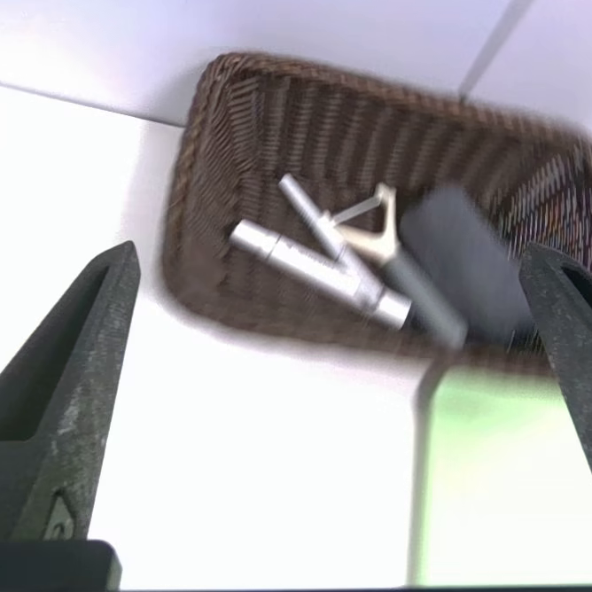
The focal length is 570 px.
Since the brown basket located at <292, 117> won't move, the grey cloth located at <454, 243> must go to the left in the image to meet it.
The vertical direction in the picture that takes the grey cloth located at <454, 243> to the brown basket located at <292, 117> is up.
